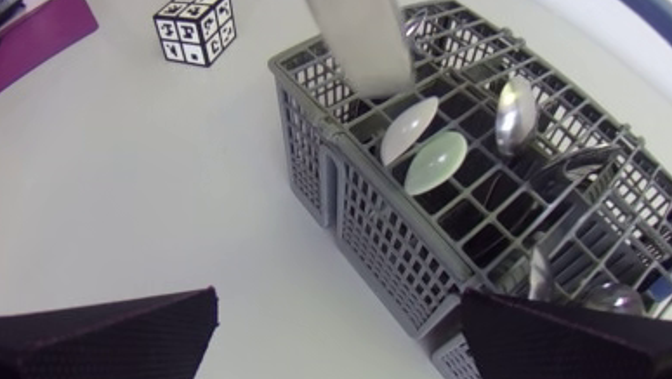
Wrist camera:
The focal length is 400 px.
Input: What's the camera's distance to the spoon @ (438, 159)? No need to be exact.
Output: ~5 inches
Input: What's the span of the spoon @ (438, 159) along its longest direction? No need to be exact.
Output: ~1 inch
